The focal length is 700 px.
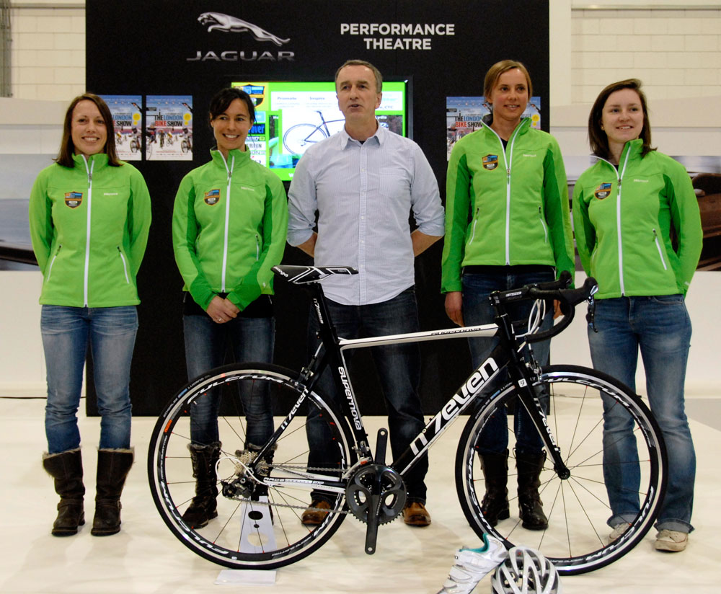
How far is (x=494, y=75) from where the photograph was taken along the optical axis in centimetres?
278

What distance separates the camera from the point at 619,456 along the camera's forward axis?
8.43 ft

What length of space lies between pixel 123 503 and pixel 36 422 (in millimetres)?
2149

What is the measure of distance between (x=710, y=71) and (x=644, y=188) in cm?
647

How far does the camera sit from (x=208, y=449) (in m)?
2.75

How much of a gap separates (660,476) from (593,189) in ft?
3.53

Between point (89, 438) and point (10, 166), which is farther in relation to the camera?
point (10, 166)

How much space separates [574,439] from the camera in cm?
437

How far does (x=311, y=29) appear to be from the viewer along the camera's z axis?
4.89m

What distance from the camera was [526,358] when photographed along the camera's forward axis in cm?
227

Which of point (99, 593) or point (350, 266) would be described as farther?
point (350, 266)

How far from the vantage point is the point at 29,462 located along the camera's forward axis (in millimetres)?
3857

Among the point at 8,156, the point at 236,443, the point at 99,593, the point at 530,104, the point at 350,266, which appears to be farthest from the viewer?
the point at 8,156

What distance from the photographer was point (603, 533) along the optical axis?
274 centimetres

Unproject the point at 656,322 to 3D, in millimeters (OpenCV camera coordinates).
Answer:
(1073, 93, 2531)

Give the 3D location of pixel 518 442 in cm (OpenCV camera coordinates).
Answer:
(62, 57, 273)

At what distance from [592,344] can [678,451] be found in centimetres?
48

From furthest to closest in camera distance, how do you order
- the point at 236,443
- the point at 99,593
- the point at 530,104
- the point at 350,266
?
1. the point at 530,104
2. the point at 236,443
3. the point at 350,266
4. the point at 99,593

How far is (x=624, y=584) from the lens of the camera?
226cm

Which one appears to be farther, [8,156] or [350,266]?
[8,156]

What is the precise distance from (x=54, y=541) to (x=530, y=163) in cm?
234

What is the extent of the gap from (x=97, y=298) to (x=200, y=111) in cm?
265

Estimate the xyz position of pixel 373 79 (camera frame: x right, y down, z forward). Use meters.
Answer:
(0.05, -0.85, 2.73)
